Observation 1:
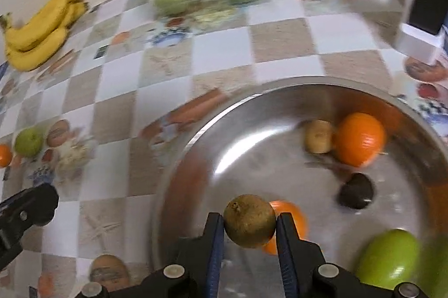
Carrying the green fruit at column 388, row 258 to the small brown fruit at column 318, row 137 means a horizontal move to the left in the frame.
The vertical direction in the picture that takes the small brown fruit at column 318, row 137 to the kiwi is down.
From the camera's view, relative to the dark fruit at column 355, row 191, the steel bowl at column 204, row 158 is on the left.
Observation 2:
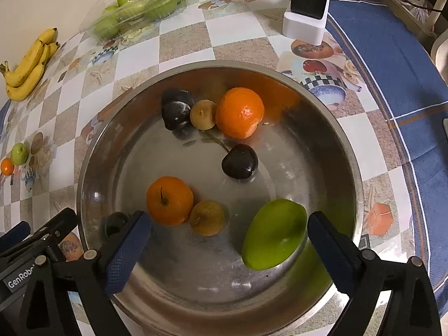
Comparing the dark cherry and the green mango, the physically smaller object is the dark cherry.
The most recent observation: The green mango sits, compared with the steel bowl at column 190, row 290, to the right in the photo.
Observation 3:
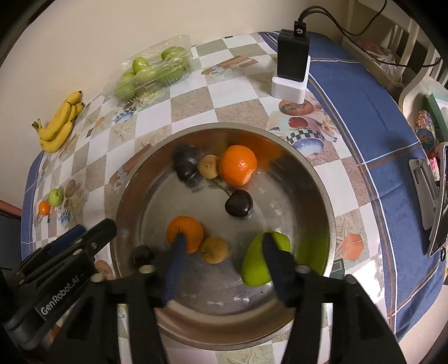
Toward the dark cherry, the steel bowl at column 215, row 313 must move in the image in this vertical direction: up.
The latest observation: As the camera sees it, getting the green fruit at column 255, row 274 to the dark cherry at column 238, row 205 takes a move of 13 millimeters left, 58 millimeters up and 31 millimeters forward.
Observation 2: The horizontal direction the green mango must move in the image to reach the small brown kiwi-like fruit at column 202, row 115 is left.
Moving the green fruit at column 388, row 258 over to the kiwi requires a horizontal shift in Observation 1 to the left.
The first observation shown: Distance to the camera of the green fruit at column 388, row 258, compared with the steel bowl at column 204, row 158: closer.
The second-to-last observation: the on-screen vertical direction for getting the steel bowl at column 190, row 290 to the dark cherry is up
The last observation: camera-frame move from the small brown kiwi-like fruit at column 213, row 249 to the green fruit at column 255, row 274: 36 millimeters right, 17 millimeters down and 21 millimeters back
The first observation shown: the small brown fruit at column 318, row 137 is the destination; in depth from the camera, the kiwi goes farther
